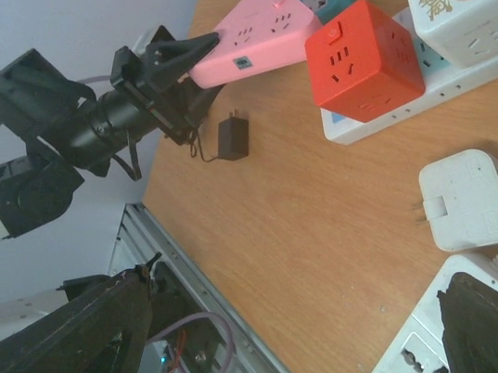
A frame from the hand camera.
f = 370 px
To be horizontally centred in the photo, the white adapter would need to move left.
toward the white power strip, the camera-relative depth direction for the small black charger: closer
Left/right direction to push the white adapter to the red cube at pixel <366, 63>: left.
the on-screen vertical direction for getting the small black charger to the white adapter is down
If the robot picked up the white power strip, it would carry it to the small black charger by moving it to the left in the frame.
the depth move for the red cube at pixel <366, 63> to reach the small black charger, relative to the camera, is farther
The vertical direction in the picture that takes the white power strip to the small black charger is up.
